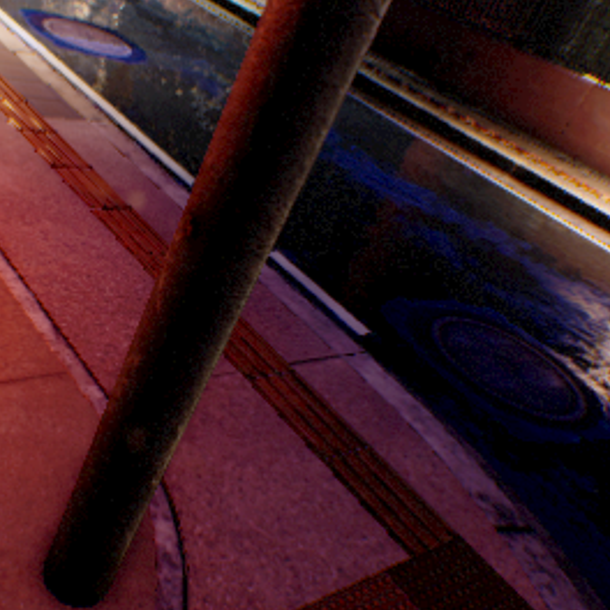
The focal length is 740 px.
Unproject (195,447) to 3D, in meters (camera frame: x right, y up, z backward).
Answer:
(-0.44, -0.54, -2.81)

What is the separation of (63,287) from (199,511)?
1337 mm

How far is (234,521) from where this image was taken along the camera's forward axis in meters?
2.59

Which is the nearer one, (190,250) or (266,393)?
(190,250)

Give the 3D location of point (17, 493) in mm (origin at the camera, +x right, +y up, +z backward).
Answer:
(-921, -605, -2224)

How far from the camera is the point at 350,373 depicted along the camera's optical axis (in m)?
3.82

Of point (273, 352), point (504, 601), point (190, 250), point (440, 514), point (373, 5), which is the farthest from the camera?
point (273, 352)

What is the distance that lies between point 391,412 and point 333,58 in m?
2.54

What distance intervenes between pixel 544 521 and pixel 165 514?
2.15m

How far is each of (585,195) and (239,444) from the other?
818 cm

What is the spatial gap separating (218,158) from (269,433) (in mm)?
1847

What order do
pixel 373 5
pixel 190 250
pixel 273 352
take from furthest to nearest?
pixel 273 352
pixel 190 250
pixel 373 5

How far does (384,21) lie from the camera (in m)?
13.5

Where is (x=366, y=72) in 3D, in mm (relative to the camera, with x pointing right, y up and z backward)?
(811, 3573, -11865)

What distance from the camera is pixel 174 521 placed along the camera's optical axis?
2455 mm

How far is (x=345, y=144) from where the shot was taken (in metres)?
8.53

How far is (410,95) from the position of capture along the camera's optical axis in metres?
11.5

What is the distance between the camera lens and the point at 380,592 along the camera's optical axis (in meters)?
2.64

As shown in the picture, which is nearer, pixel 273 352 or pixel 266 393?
pixel 266 393

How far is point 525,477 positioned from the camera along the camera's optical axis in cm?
417

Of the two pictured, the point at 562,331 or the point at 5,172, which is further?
the point at 562,331

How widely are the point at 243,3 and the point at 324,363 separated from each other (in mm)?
11285

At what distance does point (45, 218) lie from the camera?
12.4 feet
